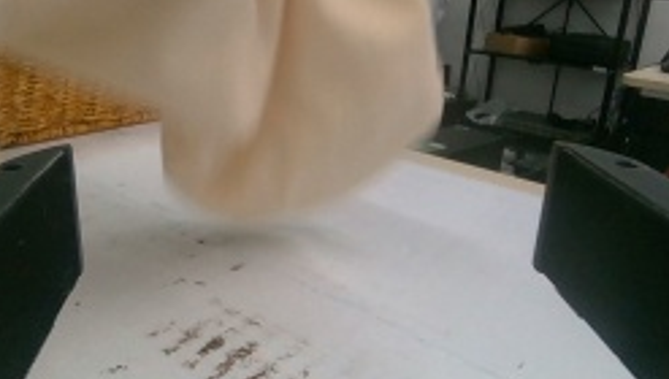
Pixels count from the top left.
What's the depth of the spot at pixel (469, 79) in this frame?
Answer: 3.272 m
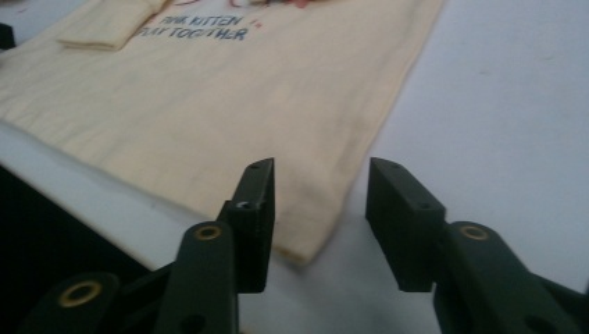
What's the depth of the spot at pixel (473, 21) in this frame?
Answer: 0.157 m
